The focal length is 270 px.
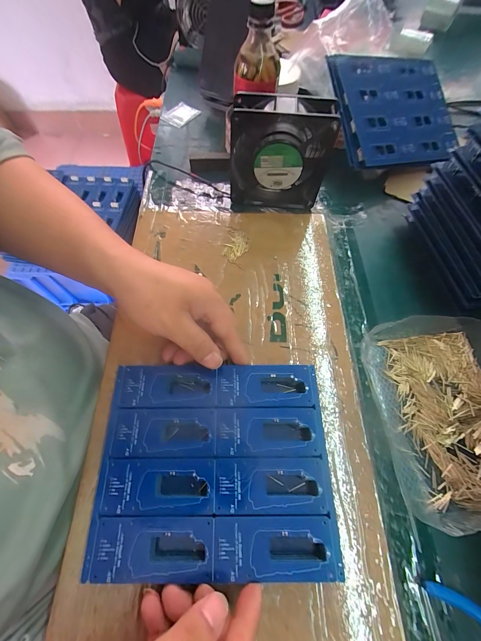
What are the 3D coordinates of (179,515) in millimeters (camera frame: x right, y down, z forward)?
(-49, 155, 212)

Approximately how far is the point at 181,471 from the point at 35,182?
309mm

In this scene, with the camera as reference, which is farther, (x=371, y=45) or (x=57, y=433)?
(x=371, y=45)

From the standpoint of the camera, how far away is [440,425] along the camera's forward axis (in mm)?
262

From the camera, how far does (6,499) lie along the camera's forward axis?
0.637 feet

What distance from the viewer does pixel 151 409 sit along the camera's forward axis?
0.804 feet

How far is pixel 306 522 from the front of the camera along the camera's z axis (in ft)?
0.694

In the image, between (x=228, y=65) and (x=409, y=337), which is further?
(x=228, y=65)

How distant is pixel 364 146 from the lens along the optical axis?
36.8 cm

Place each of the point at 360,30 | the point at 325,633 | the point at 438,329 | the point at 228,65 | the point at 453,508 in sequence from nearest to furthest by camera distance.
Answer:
the point at 325,633 < the point at 453,508 < the point at 438,329 < the point at 360,30 < the point at 228,65

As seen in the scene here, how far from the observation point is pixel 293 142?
31.9 centimetres

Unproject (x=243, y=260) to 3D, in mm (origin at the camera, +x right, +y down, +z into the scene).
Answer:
(3, -76, 348)

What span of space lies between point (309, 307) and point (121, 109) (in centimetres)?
121.9

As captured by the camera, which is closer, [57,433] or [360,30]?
[57,433]

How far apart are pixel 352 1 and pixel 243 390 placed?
0.563 meters

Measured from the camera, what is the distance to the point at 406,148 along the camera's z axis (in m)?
0.387

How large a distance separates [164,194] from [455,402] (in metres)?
0.440

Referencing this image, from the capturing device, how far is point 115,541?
202mm

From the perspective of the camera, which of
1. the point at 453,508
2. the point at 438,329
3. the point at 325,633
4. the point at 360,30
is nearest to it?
the point at 325,633

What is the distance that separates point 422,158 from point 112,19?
42.49 inches

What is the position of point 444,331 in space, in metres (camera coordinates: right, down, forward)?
(0.223, 0.013, 0.303)

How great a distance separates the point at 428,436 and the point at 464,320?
0.121 metres

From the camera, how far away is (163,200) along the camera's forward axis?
39.0 centimetres
